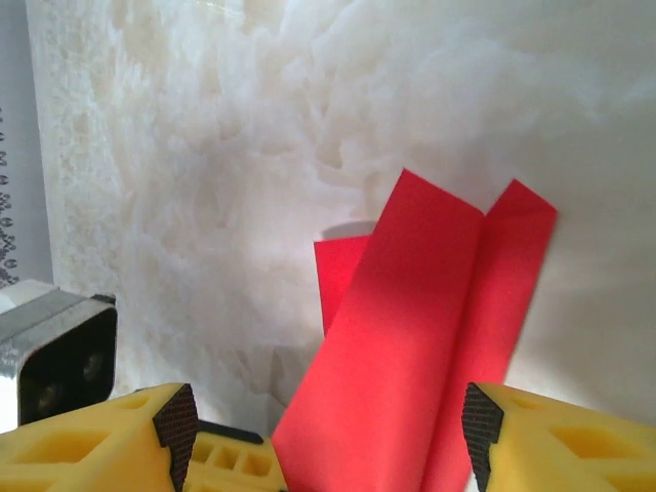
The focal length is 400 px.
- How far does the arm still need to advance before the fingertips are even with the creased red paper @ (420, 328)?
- 2 cm or so.
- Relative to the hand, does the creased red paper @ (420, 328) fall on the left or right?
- It's right for the creased red paper @ (420, 328).
